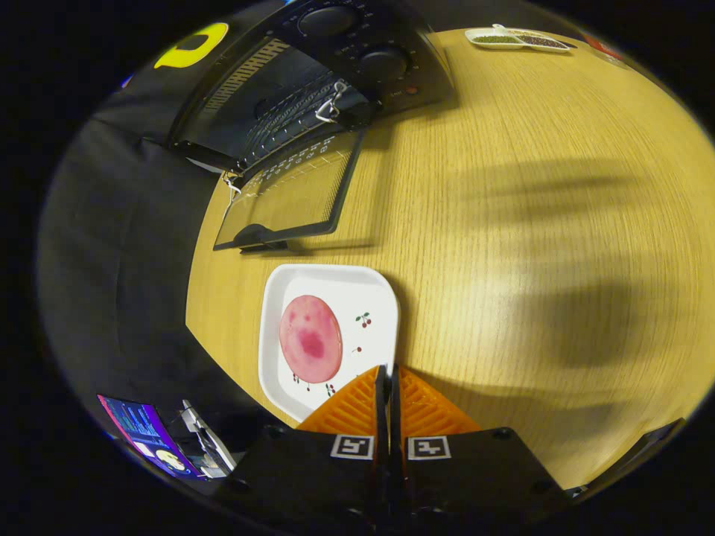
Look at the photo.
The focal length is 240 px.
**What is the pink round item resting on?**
A white plate with cherry designs

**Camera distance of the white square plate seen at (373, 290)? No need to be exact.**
15 centimeters

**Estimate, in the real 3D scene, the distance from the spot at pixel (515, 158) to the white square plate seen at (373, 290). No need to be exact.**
14 centimeters

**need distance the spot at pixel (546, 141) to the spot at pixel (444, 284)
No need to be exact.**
13 centimeters

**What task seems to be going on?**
The gripper seems to be handling the white plate near an open toaster oven, perhaps to put the food inside.

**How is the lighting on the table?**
The table is brightly lit, with a glare spot and soft shadows on its surface.

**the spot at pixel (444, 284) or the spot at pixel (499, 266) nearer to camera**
the spot at pixel (499, 266)

